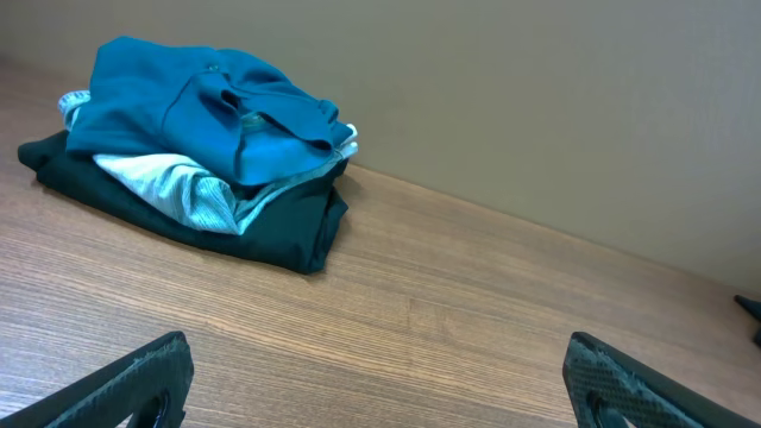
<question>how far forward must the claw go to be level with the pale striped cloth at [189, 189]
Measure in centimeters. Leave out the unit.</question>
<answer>22.9</answer>
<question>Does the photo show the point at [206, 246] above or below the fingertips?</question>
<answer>above</answer>
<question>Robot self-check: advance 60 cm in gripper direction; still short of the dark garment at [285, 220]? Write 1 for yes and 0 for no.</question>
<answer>0</answer>
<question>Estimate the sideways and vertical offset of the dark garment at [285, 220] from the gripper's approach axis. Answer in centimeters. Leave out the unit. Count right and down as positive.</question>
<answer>[-9.0, 9.4]</answer>
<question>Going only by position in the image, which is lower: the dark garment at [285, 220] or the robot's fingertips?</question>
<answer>the robot's fingertips</answer>
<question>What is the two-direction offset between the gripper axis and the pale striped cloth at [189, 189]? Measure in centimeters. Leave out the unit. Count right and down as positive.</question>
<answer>[-16.1, 5.1]</answer>
